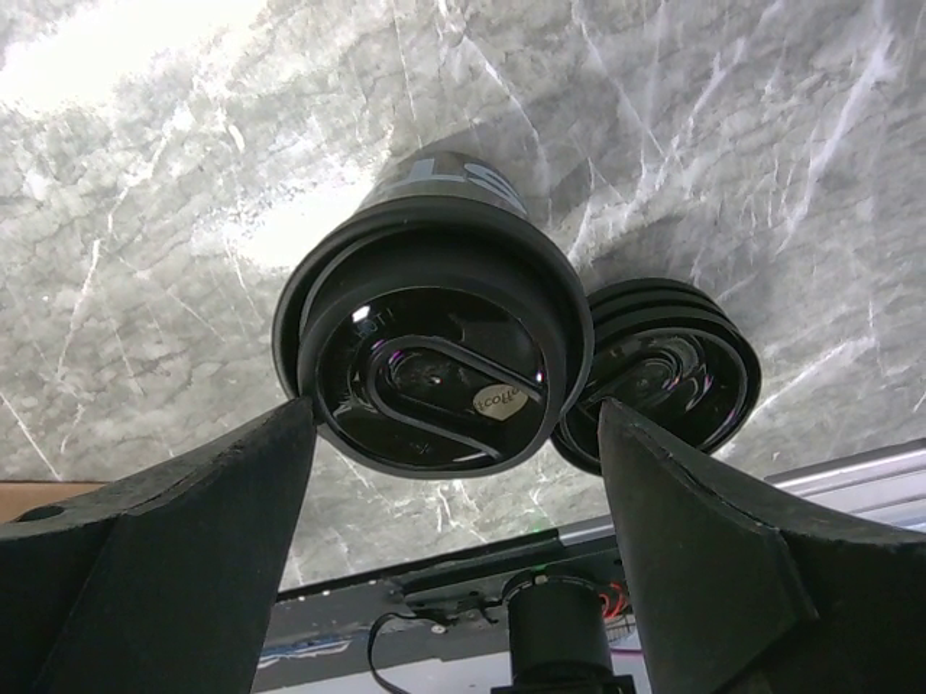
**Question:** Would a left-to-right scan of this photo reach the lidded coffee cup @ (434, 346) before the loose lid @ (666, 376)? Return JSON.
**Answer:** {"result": "yes"}

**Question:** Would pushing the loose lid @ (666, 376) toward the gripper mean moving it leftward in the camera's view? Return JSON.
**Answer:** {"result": "yes"}

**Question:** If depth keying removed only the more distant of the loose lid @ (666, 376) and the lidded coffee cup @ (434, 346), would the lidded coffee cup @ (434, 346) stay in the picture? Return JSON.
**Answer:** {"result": "yes"}

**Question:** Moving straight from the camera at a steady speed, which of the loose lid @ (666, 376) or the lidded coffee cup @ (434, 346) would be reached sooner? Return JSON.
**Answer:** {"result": "the lidded coffee cup"}

